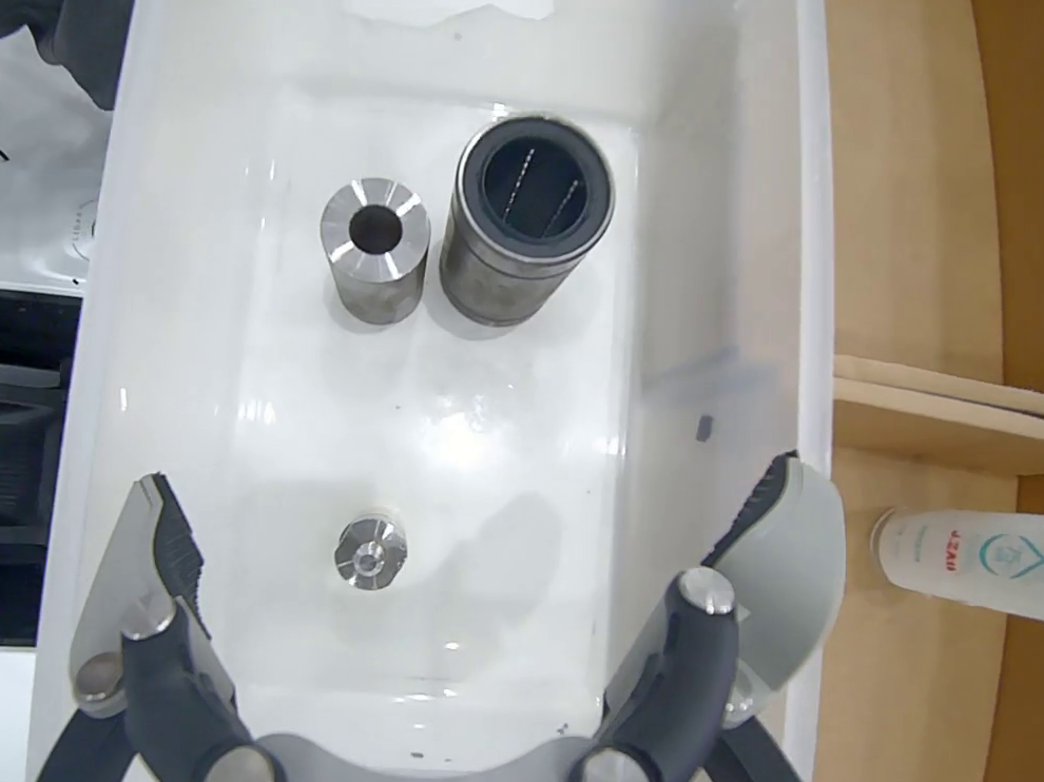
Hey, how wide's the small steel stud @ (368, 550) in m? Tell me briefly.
It measures about 0.023 meters.
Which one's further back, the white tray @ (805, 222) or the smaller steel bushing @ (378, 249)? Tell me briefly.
The smaller steel bushing, by depth.
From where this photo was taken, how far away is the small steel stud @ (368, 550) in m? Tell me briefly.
About 0.166 meters from the camera.
